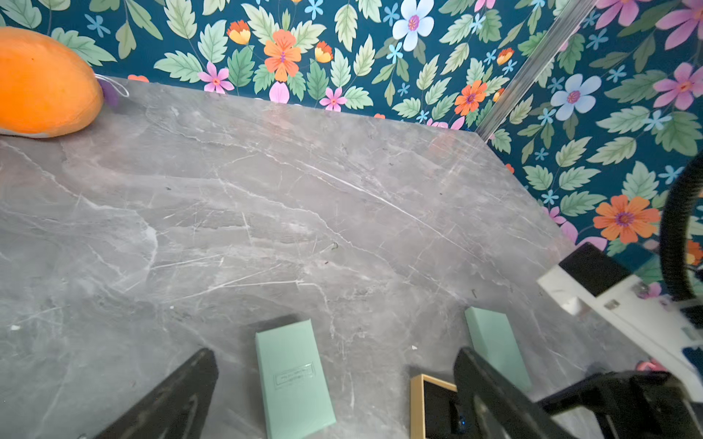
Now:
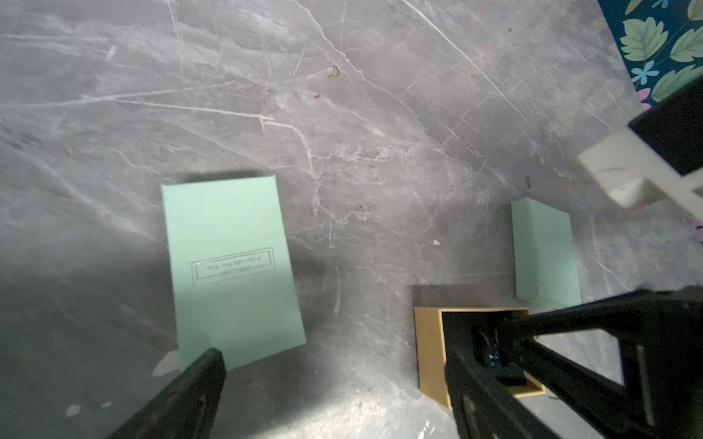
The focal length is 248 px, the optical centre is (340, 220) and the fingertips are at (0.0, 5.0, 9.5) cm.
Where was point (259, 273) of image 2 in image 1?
[307, 379]
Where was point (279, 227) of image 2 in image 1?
[315, 349]
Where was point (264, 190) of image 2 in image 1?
[306, 329]
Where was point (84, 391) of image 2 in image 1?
out of view
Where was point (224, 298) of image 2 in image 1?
[291, 396]
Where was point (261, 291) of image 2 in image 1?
[309, 390]
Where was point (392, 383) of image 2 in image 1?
out of view
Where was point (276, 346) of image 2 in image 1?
[320, 425]
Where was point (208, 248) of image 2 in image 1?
[280, 366]
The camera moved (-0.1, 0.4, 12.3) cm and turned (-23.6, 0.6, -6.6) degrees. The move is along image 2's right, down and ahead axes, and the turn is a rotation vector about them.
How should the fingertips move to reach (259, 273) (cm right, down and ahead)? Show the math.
Same point in image 1: (307, 379)
Lens distortion: small
Without the rotation = (307, 379) rotated by (23.6, -0.6, 6.6) degrees = (299, 256)
Parallax in x = 299 − 259 = 40 px
Pixels from centre = 299 − 340 = -41 px
Depth = (focal length × move right − pixels from centre × move ahead) ÷ parallax = (248 × (-0.1) − (-41) × 12.3) ÷ 40 = (-24.8 − (-504.3)) ÷ 40 = 479.5 ÷ 40 = 12.0 cm
Right of the camera ≈ -3.9 cm
Down from the camera ≈ 2.4 cm
From the fingertips = (right, down, depth) − fingertips = (-3.9, 2.4, 12.0) − (0.0, 5.0, 9.5) = (-3.9, -2.6, 2.5) cm
Is that point where the fingertips would close? no
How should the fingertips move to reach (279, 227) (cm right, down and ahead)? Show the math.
Same point in image 1: (315, 349)
Lens distortion: small
Without the rotation = (315, 349) rotated by (23.6, -0.6, 6.6) degrees = (308, 234)
Parallax in x = 308 − 279 = 29 px
Pixels from centre = 308 − 340 = -32 px
Depth = (focal length × move right − pixels from centre × move ahead) ÷ parallax = (248 × (-0.1) − (-32) × 12.3) ÷ 29 = (-24.8 − (-393.6)) ÷ 29 = 368.8 ÷ 29 = 12.7 cm
Right of the camera = (x − centre x) × depth ÷ focal length = (279 − 340) × 12.7 ÷ 248 = -3.1 cm
Down from the camera = (y − centre y) × depth ÷ focal length = (227 − 220) × 12.7 ÷ 248 = 0.4 cm
From the fingertips = (right, down, depth) − fingertips = (-3.1, 0.4, 12.7) − (0.0, 5.0, 9.5) = (-3.1, -4.6, 3.2) cm
Is that point where the fingertips would close? no
